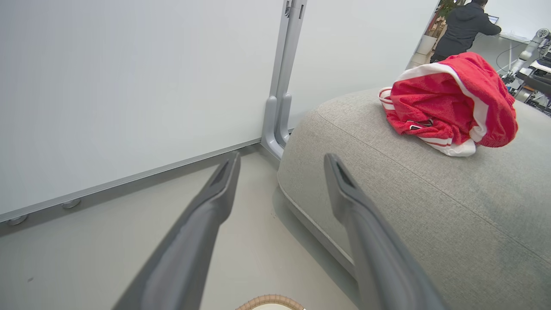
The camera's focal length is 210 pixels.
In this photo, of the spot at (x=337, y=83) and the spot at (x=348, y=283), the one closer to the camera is the spot at (x=348, y=283).
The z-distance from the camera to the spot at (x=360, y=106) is 42.8 cm.
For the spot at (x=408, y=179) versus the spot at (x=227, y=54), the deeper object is the spot at (x=227, y=54).
